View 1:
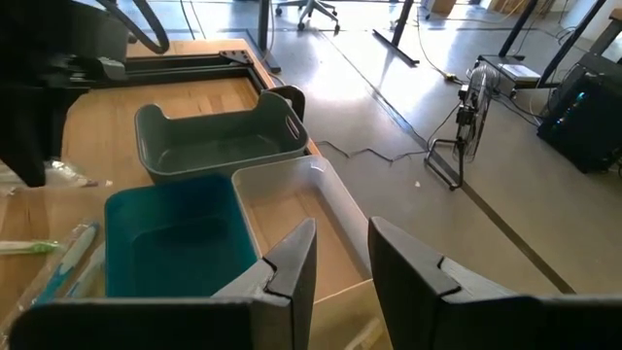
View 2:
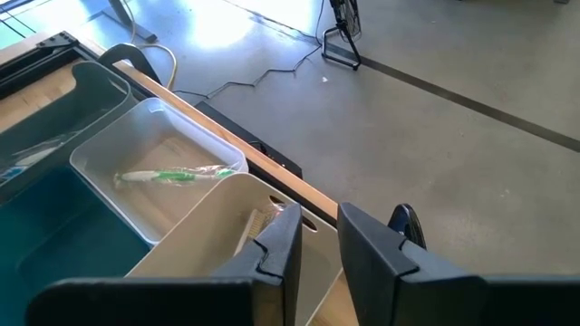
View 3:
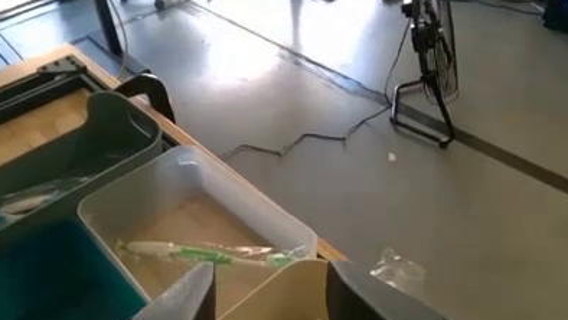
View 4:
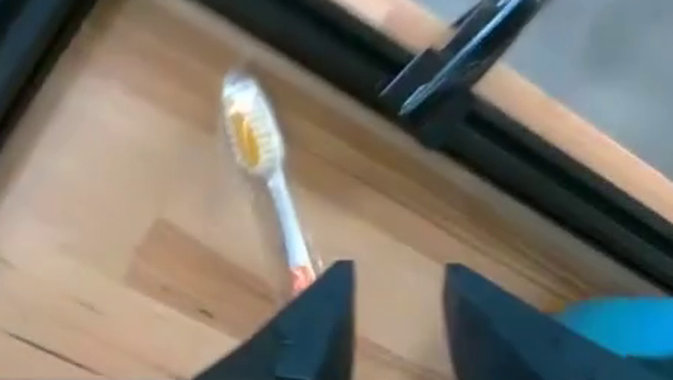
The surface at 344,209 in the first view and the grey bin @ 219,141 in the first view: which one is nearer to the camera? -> surface at 344,209 in the first view
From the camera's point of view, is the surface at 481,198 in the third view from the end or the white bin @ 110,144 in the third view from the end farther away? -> surface at 481,198 in the third view from the end
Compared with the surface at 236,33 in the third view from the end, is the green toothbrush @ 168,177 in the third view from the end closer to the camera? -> yes
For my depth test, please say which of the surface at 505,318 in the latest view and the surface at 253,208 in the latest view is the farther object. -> surface at 253,208 in the latest view
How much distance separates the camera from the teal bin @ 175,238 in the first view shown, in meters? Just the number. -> 0.37
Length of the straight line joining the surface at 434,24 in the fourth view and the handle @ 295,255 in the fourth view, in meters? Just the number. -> 0.09
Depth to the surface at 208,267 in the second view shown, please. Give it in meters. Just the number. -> 0.31
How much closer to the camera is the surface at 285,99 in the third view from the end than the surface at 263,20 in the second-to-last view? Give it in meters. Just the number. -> 1.24
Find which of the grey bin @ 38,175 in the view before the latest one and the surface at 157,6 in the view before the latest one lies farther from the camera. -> surface at 157,6 in the view before the latest one
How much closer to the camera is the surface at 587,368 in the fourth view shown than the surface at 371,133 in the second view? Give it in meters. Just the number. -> 1.45
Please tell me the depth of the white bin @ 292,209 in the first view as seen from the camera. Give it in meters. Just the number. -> 0.43
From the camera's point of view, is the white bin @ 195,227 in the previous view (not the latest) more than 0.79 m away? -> no
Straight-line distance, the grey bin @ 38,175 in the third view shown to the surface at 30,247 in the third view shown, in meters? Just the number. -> 0.15
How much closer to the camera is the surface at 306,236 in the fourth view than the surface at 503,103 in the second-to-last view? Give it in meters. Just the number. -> 1.92
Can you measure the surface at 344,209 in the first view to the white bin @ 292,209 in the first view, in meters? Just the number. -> 0.08
